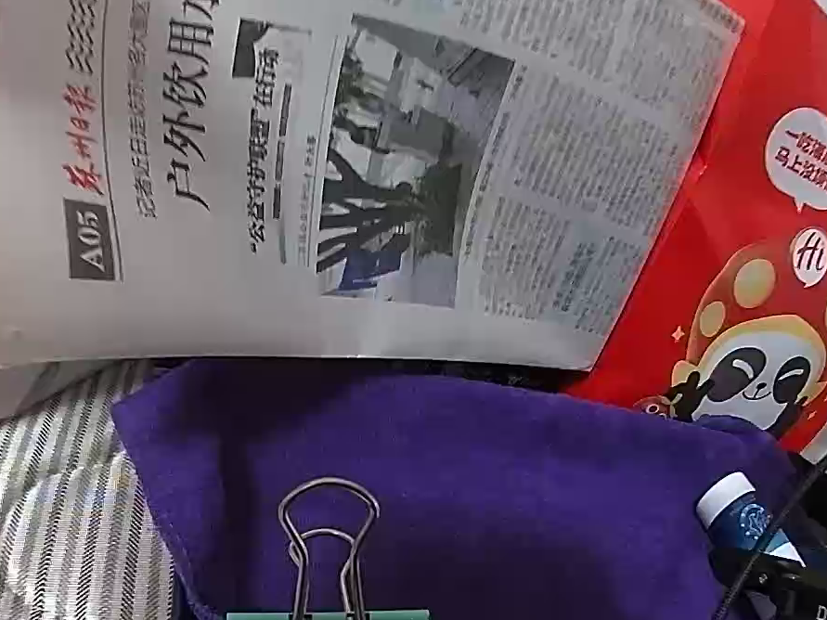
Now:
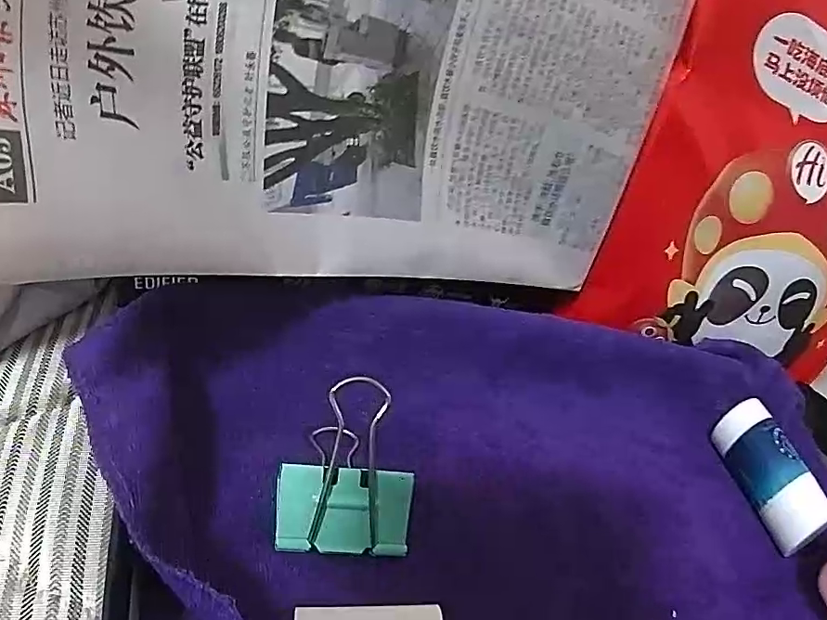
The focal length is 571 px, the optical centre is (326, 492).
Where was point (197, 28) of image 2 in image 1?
[263, 108]
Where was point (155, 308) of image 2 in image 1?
[201, 375]
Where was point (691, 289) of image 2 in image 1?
[694, 369]
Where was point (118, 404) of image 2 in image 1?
[169, 464]
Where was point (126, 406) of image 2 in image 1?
[178, 467]
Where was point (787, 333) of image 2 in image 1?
[780, 407]
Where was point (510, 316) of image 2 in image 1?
[530, 396]
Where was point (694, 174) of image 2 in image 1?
[703, 262]
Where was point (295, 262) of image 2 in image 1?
[341, 343]
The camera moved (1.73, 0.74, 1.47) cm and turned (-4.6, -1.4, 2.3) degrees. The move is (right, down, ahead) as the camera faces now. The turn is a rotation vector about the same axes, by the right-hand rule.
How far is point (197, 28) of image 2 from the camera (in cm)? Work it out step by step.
Same point in image 1: (263, 108)
Lens distortion: too large to triangulate
Depth ≈ 12.5 cm
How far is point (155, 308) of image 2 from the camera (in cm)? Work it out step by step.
Same point in image 1: (201, 375)
Lens distortion: too large to triangulate
Depth ≈ 18.5 cm
